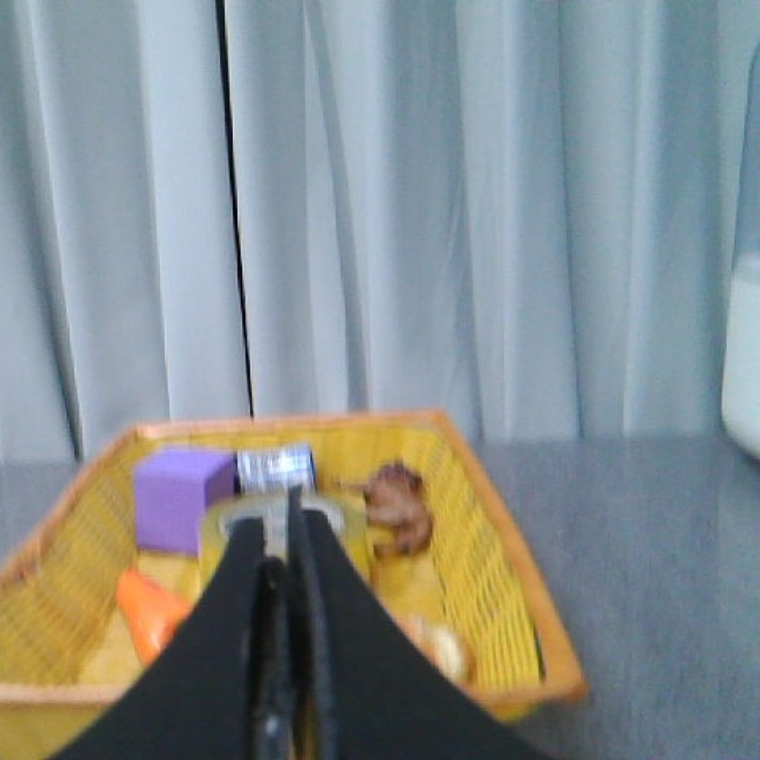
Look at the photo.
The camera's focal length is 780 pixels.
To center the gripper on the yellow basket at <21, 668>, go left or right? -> left
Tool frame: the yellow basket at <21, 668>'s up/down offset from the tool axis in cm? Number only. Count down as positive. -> +22.0
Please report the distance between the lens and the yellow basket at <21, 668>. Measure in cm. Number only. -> 40.5
